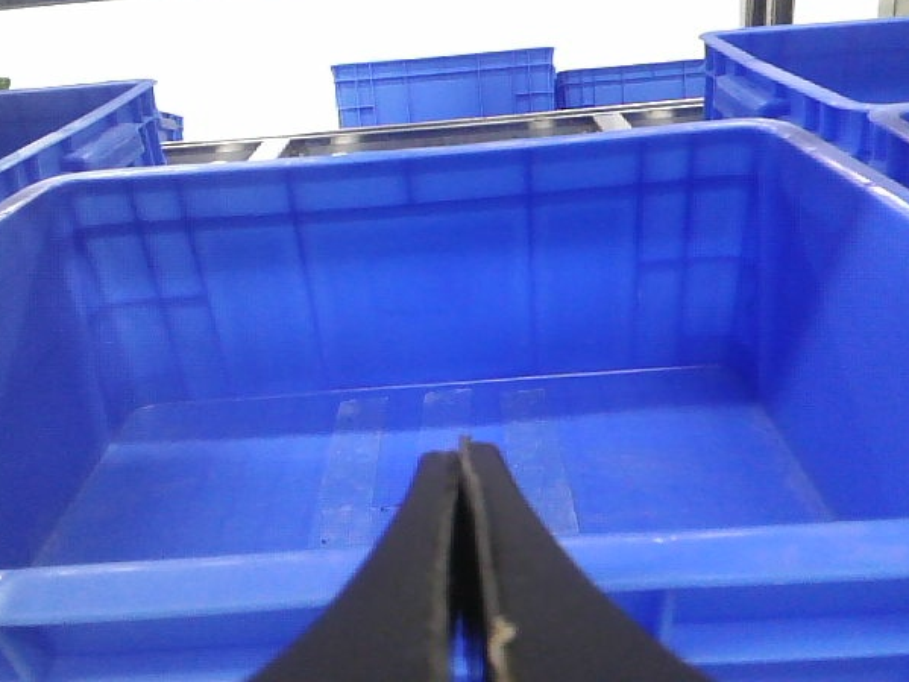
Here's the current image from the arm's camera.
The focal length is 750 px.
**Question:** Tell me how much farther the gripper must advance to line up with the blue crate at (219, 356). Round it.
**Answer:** I'd say 14 in.

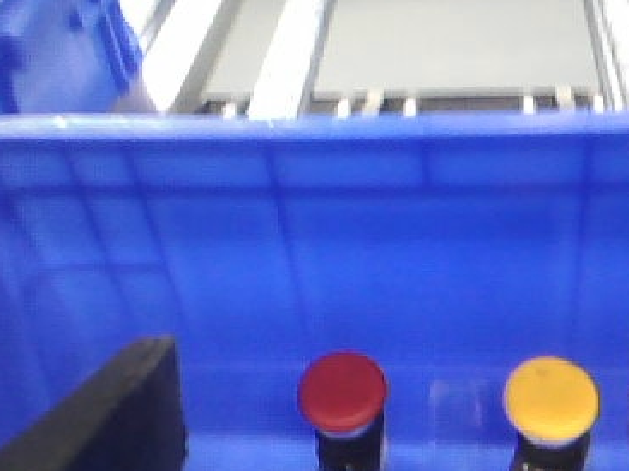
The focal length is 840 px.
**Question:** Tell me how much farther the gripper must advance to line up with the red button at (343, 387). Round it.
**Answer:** I'd say 8 in.

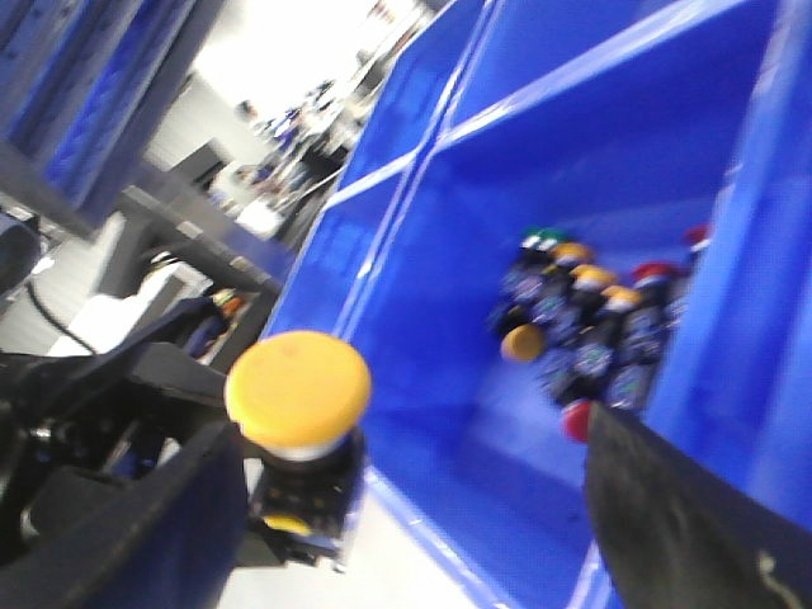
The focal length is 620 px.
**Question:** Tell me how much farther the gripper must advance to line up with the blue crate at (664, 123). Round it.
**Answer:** I'd say 14 in.

